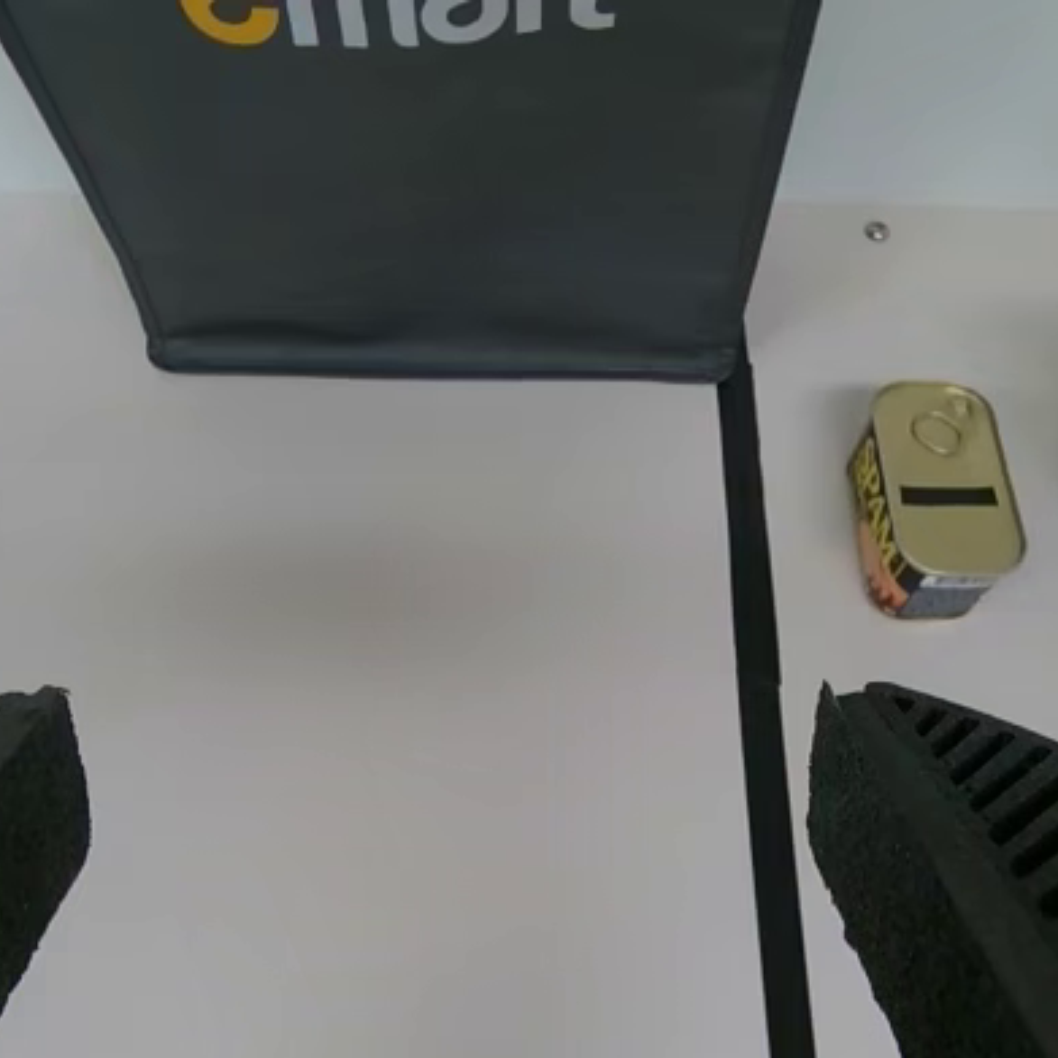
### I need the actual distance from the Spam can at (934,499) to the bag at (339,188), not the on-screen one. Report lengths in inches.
11.4 inches.

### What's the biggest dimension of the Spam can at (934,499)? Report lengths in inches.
4.3 inches.

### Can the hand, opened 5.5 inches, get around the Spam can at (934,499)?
Yes.

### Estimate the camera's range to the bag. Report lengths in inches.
17.6 inches.

